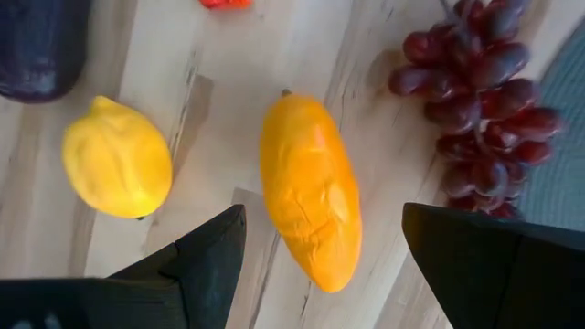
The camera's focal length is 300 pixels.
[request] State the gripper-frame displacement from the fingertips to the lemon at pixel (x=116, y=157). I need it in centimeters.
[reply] 10.7 left, 0.5 up and 5.1 forward
